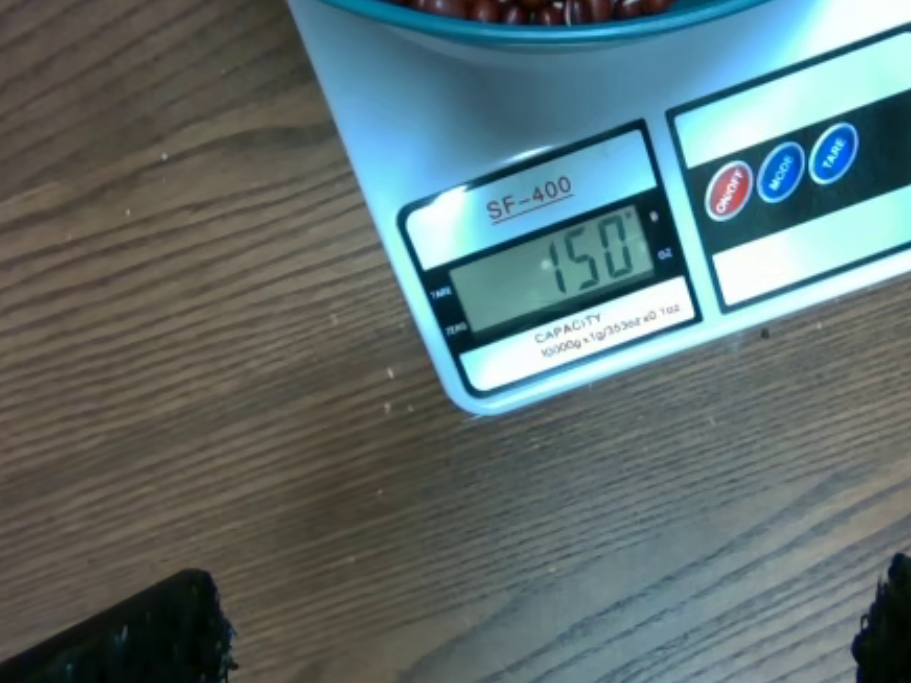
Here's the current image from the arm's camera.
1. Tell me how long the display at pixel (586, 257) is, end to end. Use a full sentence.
Based on the photo, the length of the display at pixel (586, 257) is estimated at 0.052 m.
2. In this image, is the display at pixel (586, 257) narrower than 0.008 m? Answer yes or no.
No.
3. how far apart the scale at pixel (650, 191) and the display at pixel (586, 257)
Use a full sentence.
The direct distance between the scale at pixel (650, 191) and the display at pixel (586, 257) works out to 0.024 m.
